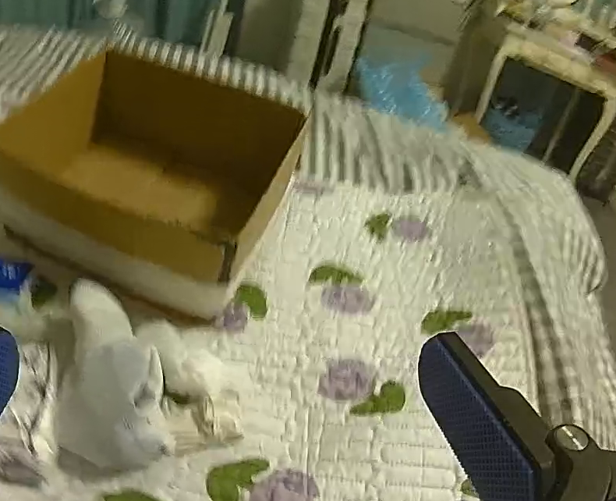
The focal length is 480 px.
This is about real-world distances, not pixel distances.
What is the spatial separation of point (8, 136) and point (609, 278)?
216.2cm

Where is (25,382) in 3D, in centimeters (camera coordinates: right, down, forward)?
(-15.9, 8.2, 23.8)

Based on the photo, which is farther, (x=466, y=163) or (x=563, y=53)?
(x=563, y=53)

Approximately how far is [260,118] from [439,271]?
0.749ft

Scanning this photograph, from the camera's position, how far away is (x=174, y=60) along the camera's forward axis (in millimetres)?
621

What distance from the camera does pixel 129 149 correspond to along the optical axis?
0.480m

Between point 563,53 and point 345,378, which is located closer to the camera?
point 345,378

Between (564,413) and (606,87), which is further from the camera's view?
(606,87)

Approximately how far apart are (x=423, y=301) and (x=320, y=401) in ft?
0.484

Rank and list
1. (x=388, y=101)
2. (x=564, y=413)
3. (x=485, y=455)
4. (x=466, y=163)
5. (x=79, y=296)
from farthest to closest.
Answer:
1. (x=388, y=101)
2. (x=466, y=163)
3. (x=564, y=413)
4. (x=79, y=296)
5. (x=485, y=455)

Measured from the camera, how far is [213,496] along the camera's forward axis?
0.902 feet

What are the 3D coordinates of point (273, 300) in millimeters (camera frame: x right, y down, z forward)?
(-29, 43, 414)

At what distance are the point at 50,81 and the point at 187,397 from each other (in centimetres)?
47.1

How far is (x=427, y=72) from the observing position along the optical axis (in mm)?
1948

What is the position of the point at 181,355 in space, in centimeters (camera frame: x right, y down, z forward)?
(-8.5, 7.4, 31.9)

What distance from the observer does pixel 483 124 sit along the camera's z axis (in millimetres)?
2050

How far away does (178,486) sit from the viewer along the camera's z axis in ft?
0.900

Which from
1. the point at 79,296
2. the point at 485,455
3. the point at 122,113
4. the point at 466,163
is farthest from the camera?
the point at 466,163

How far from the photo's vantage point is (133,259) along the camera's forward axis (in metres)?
0.330

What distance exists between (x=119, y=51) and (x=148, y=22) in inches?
80.55

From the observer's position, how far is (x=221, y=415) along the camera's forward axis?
0.304m

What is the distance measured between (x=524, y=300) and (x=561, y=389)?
0.095 metres

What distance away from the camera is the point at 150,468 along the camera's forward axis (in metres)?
0.279
